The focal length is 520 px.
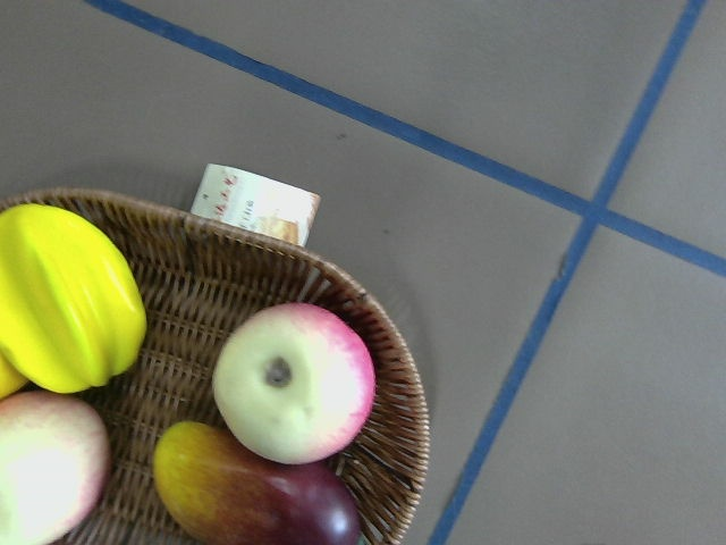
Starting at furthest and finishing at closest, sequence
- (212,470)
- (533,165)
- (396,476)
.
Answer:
(533,165) > (396,476) > (212,470)

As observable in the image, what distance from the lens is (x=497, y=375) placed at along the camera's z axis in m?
0.321

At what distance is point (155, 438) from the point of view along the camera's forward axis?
0.317 m

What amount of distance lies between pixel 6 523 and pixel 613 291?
34.7 centimetres

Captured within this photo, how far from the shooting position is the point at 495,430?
1.059 ft

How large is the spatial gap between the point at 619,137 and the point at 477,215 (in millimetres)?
95

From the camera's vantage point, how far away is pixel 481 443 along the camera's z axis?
32.3 cm

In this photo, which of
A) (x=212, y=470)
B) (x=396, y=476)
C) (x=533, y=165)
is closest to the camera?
(x=212, y=470)

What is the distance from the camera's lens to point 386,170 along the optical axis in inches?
12.53

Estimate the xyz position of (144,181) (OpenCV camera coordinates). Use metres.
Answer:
(-0.136, -0.055, 0.325)

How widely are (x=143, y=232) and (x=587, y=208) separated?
0.847ft

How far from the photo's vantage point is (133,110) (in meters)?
0.324

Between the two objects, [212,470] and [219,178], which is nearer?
[212,470]

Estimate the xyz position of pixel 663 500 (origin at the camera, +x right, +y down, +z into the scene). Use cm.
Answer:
(18.3, 14.0, 32.0)

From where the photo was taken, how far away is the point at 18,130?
32.8 cm

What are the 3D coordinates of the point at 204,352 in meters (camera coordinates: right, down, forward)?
(-0.095, 0.049, 0.313)

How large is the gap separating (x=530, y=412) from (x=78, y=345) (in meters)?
0.255

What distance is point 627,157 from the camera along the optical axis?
31.1 cm

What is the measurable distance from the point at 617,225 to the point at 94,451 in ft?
1.061

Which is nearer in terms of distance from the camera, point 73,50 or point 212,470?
point 212,470

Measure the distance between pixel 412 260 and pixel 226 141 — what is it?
0.444ft

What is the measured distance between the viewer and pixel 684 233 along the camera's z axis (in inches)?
12.26
